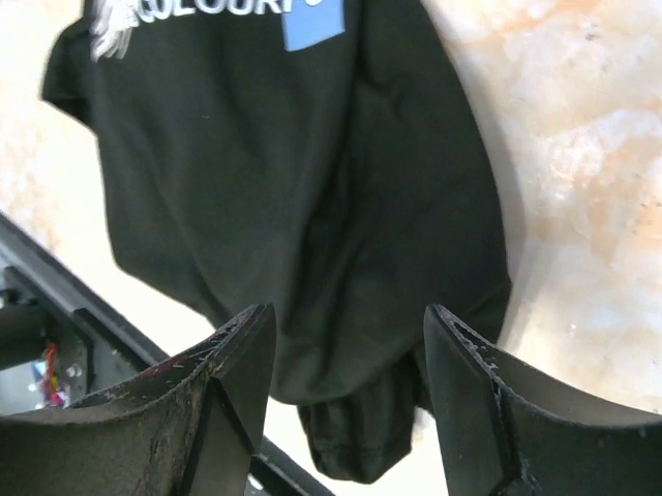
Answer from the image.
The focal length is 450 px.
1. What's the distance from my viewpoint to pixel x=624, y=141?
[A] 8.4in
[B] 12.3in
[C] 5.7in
[C]
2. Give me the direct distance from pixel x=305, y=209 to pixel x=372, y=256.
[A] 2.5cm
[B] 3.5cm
[B]
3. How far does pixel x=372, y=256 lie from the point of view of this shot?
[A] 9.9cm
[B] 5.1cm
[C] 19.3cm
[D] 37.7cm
[C]
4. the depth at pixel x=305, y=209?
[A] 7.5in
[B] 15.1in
[A]
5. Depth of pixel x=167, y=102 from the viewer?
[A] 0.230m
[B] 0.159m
[A]
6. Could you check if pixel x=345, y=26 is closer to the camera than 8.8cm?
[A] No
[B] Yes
[A]
